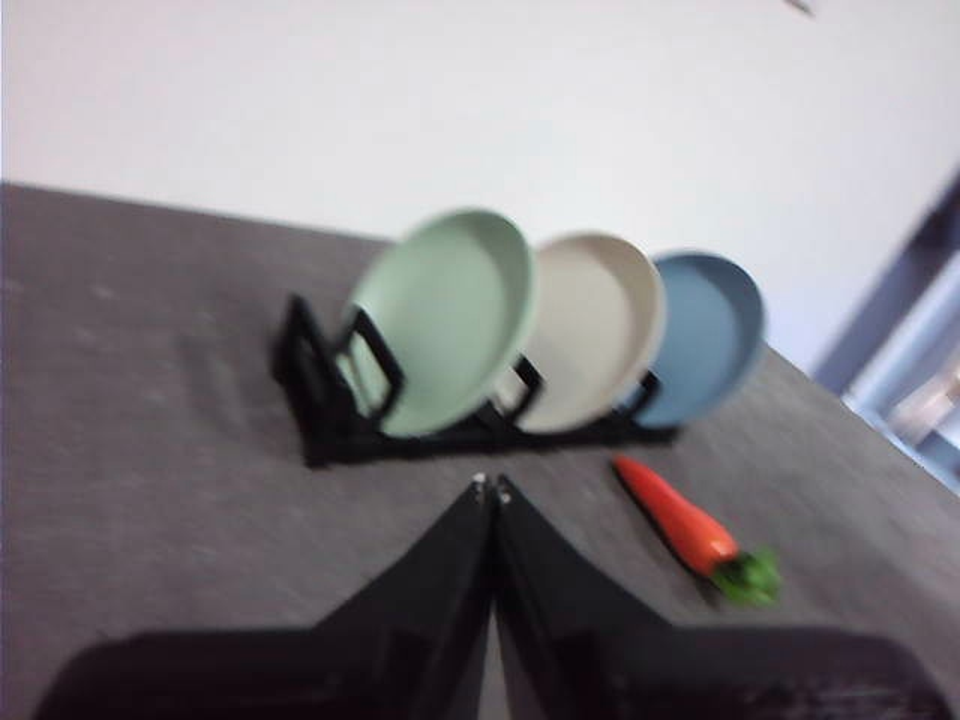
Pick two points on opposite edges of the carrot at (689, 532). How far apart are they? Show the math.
Actual size ≈ 14.6 cm
Edges: (627, 489), (776, 593)
Apparent size = √((776 − 627)² + (593 − 489)²) = 182 px
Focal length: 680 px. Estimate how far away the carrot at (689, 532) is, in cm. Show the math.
Depth = focal length × actual size / apparent size = 680 × 14.6 / 182 = 54.5 cm
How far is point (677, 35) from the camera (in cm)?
88.6
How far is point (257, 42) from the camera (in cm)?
68.1
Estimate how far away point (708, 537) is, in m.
0.554
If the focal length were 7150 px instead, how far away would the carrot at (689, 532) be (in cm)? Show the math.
Depth = focal length × actual size / apparent size = 7150 × 14.6 / 182 = 573.6 cm
